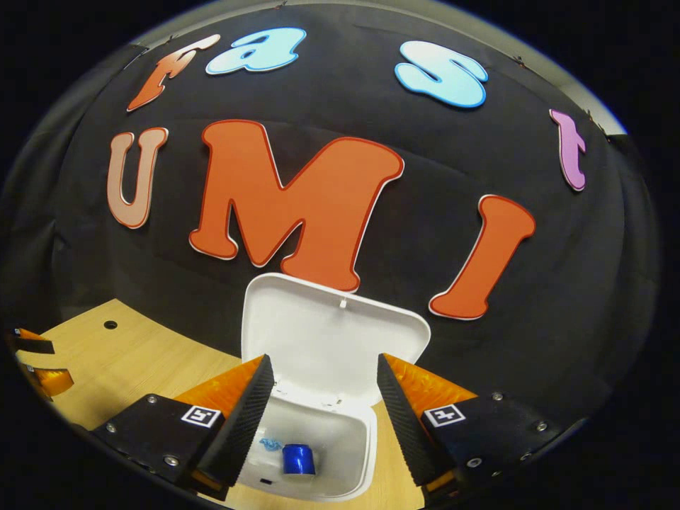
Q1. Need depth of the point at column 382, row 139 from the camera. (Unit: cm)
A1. 30.7 centimetres, roughly.

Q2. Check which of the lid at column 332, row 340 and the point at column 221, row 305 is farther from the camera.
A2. The point at column 221, row 305 sits farther back.

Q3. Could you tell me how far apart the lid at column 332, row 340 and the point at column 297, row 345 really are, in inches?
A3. About 1.5 inches apart.

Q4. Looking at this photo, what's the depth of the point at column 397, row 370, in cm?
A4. Approximately 11.4 centimetres.

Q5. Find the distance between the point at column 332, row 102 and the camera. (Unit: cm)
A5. 28.7 centimetres or so.

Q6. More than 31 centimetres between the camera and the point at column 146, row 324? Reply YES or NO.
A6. YES

